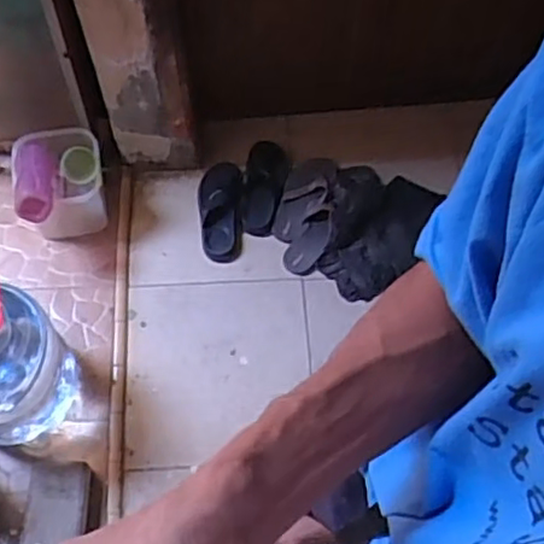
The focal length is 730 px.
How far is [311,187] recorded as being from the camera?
1714 millimetres

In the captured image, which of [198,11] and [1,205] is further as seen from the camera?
[1,205]

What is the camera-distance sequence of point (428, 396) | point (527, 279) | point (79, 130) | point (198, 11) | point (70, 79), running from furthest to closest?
point (79, 130) → point (70, 79) → point (198, 11) → point (428, 396) → point (527, 279)

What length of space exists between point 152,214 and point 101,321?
0.293 meters

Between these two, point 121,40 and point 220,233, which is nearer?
point 121,40

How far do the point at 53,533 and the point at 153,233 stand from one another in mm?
683

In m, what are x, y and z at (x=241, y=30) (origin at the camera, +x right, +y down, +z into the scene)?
(-0.057, -0.452, 1.365)

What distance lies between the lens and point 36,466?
1386 millimetres

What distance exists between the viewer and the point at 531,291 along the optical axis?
31.8 cm

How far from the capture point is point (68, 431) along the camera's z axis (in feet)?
4.814

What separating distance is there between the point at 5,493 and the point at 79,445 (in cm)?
16.7

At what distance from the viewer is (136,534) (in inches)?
13.04

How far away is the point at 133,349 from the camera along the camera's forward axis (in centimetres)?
155.0

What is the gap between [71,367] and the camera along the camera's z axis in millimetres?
1529

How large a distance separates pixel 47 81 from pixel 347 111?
0.716 metres

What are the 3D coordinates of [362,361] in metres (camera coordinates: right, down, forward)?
(0.051, 0.051, 0.419)

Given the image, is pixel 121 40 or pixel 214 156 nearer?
pixel 121 40

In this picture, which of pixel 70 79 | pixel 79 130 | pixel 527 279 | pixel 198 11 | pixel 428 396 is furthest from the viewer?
pixel 79 130

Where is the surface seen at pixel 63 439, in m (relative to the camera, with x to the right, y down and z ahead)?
(-0.423, 0.340, 1.458)

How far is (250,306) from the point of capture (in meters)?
1.607

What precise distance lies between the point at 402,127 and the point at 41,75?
861 mm

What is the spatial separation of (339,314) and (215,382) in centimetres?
31.3

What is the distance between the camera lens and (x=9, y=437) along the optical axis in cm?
138.1
